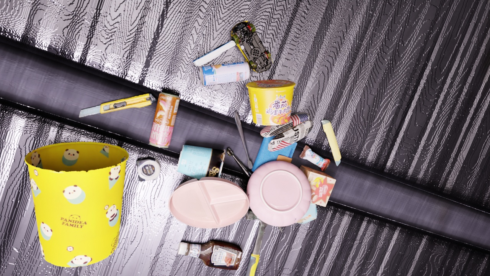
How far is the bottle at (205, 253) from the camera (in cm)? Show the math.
Edges: (178, 248), (241, 258)
Physical size: about 19.6 cm
Size in the image = sqrt((241 - 178)^2 + (258 - 248)^2) = 64 px
Focal length: about 350 px
Distance from the camera = focal length * physical size / size in the image = 350 * 19.6 / 64 = 107.2 cm
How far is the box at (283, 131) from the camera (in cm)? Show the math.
Edges: (268, 145), (312, 123)
Physical size: about 14.6 cm
Size in the image = sqrt((312 - 268)^2 + (145 - 123)^2) = 49 px
Distance from the camera = focal length * physical size / size in the image = 350 * 14.6 / 49 = 104.3 cm
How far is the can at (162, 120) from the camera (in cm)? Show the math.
Edges: (169, 94), (158, 147)
Physical size: about 15.0 cm
Size in the image = sqrt((169 - 158)^2 + (147 - 94)^2) = 54 px
Distance from the camera = focal length * physical size / size in the image = 350 * 15.0 / 54 = 97.2 cm
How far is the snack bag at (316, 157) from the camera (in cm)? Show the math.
Edges: (302, 150), (328, 166)
Physical size: about 9.5 cm
Size in the image = sqrt((328 - 302)^2 + (166 - 150)^2) = 31 px
Distance from the camera = focal length * physical size / size in the image = 350 * 9.5 / 31 = 107.3 cm
